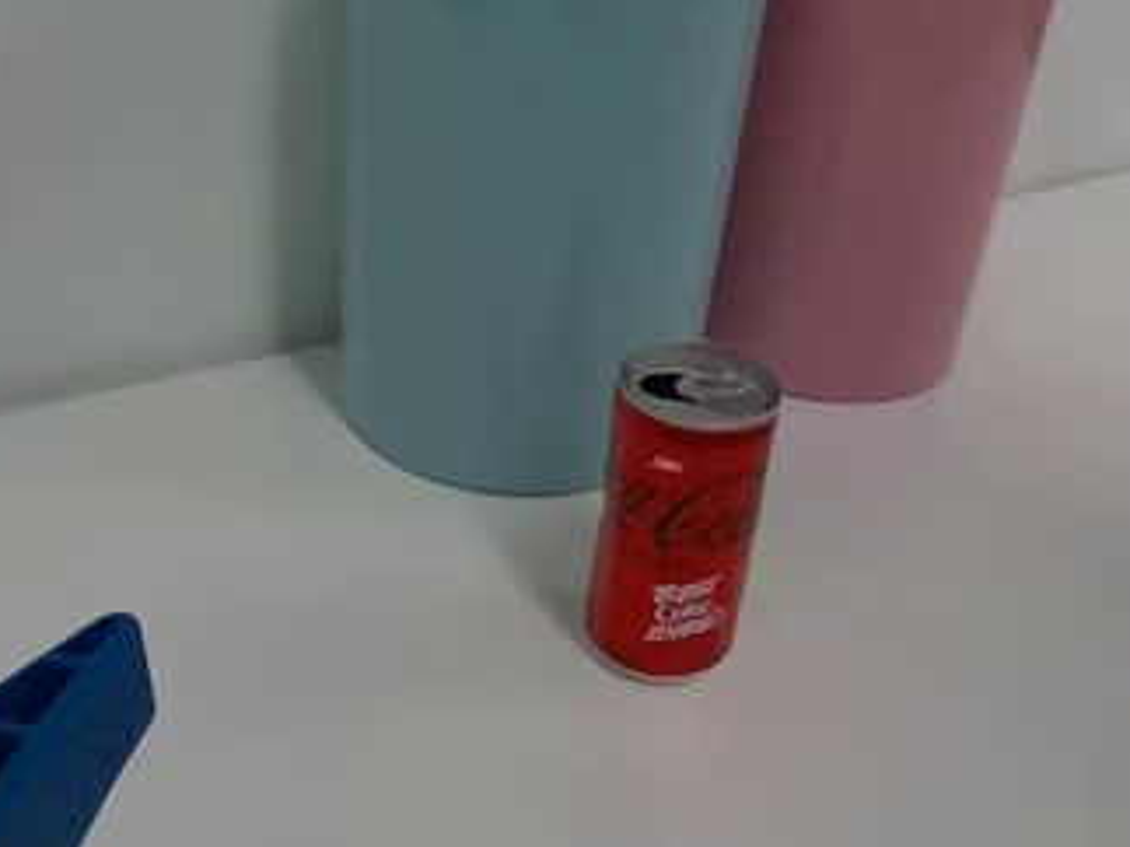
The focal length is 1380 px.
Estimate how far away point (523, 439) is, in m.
0.529
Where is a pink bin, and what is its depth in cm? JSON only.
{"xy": [900, 43], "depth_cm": 56.2}
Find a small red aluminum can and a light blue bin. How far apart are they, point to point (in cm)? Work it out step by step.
Small red aluminum can: pixel (690, 446), depth ≈ 41.3 cm
Light blue bin: pixel (544, 113), depth ≈ 47.3 cm
Gap in the image plane ≈ 11.7 cm
Depth gap = 47.3 - 41.3 = 6.0 cm
Total distance = √(gap in the image plane² + depth gap²) = √(11.7² + 6.0²) = 13.1 cm
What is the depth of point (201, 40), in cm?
53.7
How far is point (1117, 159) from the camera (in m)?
0.961
